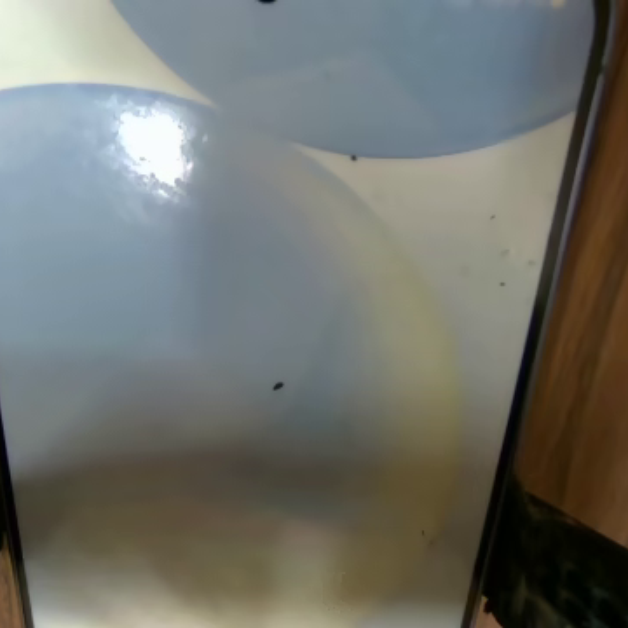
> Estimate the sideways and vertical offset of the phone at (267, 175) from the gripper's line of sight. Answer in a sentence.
To center the phone on the tool axis, the gripper moves 0.3 cm to the right and 5.7 cm up.
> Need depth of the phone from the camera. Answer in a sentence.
Along the camera's viewing axis, the phone is 6.7 cm out.
